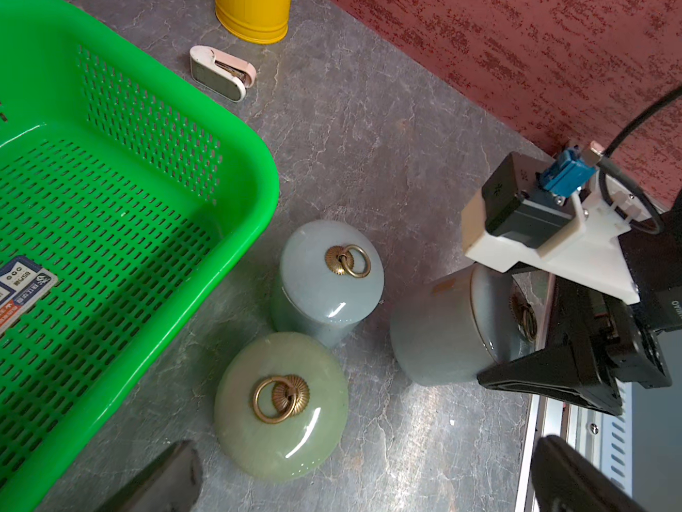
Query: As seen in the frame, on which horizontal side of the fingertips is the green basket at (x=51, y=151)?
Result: left
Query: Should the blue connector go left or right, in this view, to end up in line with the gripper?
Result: left
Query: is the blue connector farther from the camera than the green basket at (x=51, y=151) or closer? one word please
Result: closer
